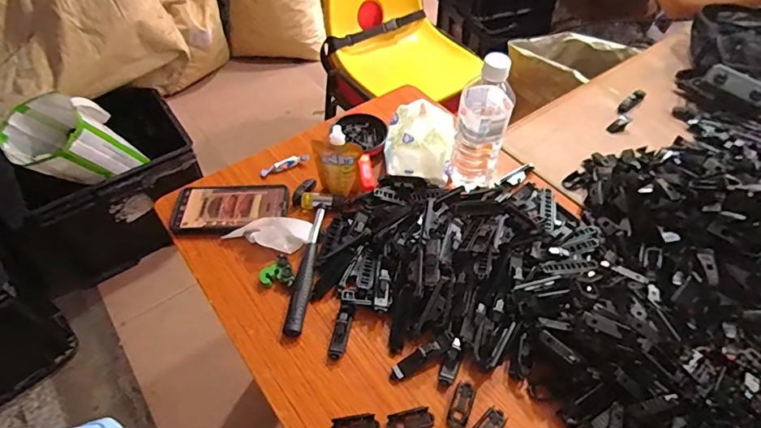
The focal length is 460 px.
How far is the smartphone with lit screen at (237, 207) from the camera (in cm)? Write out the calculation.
Edge pixels: (173, 211), (288, 208)
Actual size ≈ 16.6 cm
Apparent size = sqrt((288 - 173)^2 + (211 - 208)^2) = 115 px
Distance from the camera = focal length * actual size / apparent size = 460 * 16.6 / 115 = 66.4 cm
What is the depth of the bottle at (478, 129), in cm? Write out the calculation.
Edge pixels: (500, 52), (459, 186)
Actual size ≈ 19.3 cm
Apparent size = sqrt((500 - 459)^2 + (186 - 52)^2) = 140 px
Distance from the camera = focal length * actual size / apparent size = 460 * 19.3 / 140 = 63.4 cm
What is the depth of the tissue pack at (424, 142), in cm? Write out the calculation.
Edge pixels: (423, 99), (423, 178)
Actual size ≈ 12.6 cm
Apparent size = 178 - 99 = 79 px
Distance from the camera = focal length * actual size / apparent size = 460 * 12.6 / 79 = 73.4 cm
